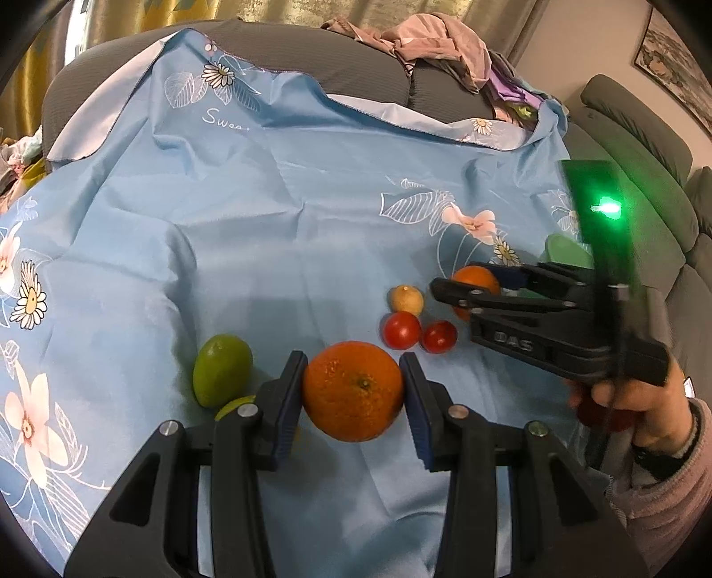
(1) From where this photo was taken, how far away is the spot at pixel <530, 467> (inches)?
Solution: 2.0 inches
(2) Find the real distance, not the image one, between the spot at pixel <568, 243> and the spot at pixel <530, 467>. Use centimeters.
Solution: 34.2 centimeters
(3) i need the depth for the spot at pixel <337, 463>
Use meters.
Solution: 0.139 meters
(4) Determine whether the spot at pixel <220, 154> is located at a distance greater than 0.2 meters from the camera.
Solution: yes
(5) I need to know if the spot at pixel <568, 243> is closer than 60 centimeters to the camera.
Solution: yes
